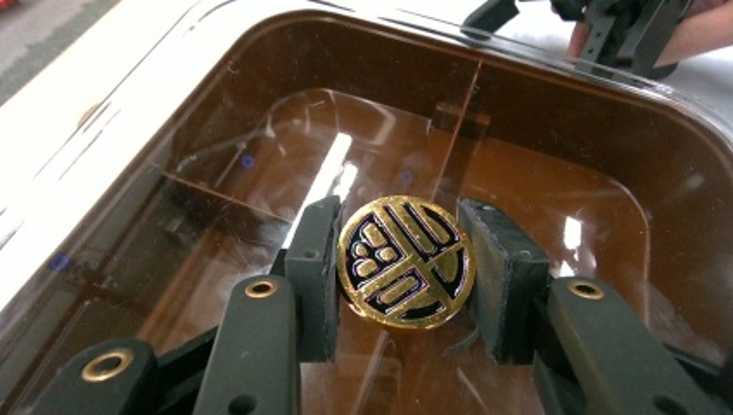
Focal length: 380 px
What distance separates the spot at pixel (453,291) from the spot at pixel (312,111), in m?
0.191 meters

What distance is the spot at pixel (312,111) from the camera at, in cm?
25.0 centimeters

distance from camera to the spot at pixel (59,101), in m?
0.288 meters

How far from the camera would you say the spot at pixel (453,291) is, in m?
0.087 meters

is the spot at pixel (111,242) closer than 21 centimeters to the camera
yes

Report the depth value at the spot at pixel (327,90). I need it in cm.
25.7 centimeters

